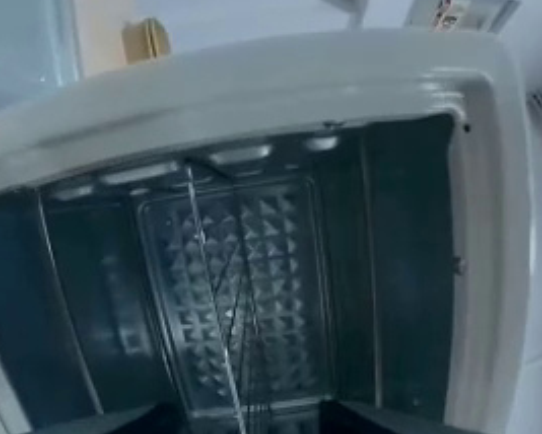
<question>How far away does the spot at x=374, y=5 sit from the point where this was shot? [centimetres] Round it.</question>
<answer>113 cm</answer>
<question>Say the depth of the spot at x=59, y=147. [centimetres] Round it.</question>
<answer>9 cm</answer>
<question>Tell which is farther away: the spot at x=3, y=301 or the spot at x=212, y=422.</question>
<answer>The spot at x=212, y=422</answer>
